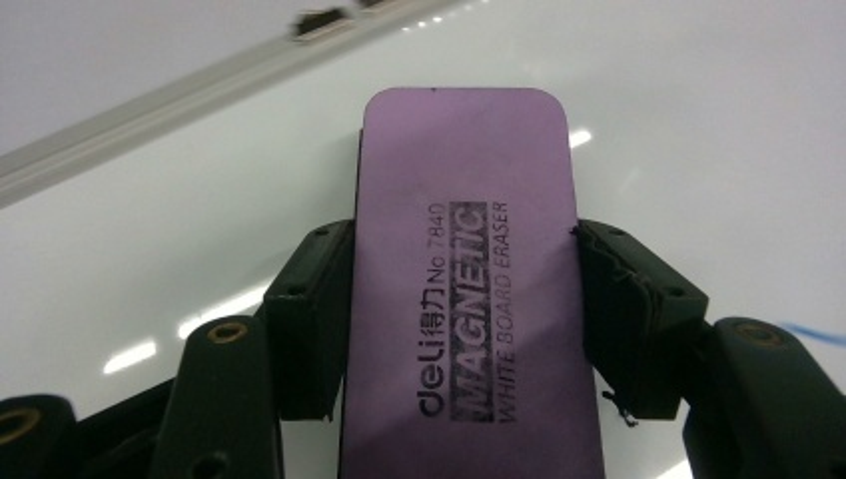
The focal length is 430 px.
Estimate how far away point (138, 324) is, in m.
0.123
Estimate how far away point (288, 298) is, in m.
0.066
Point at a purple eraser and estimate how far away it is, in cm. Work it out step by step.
Pixel: (471, 398)
Edges: (354, 283), (579, 283)
Size in pixels = 579 - 354 = 225 px
Real size ≈ 4.5 cm
Distance = focal length × real size / size in pixels = 430 × 4.5 / 225 = 8.6 cm
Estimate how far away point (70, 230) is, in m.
0.133
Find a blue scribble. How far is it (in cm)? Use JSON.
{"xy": [813, 334], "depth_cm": 11.7}
